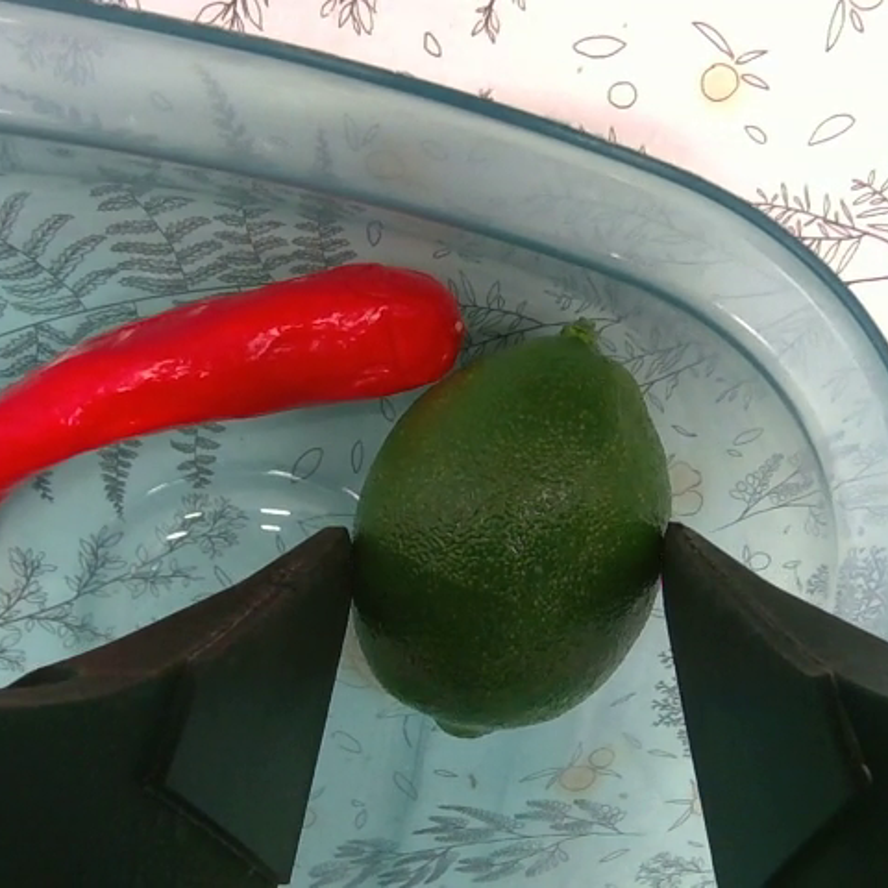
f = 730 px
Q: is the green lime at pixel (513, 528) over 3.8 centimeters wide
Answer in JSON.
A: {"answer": true}
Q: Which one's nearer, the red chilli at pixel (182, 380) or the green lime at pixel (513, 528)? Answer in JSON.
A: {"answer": "green lime"}
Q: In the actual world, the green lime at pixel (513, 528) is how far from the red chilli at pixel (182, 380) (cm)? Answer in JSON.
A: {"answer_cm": 7.6}
